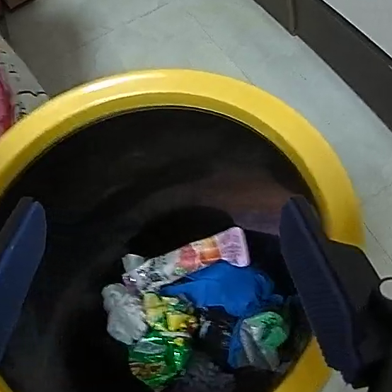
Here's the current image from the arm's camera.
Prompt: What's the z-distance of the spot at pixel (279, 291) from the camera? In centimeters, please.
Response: Roughly 43.0 centimeters

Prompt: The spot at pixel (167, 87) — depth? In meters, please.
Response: Roughly 0.304 meters

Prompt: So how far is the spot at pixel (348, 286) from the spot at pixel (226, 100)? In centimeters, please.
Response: Roughly 22.0 centimeters

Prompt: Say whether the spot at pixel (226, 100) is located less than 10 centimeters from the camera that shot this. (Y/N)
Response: N

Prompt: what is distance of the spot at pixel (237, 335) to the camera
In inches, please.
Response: Roughly 15.8 inches

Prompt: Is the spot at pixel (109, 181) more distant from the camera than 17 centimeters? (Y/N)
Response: Y

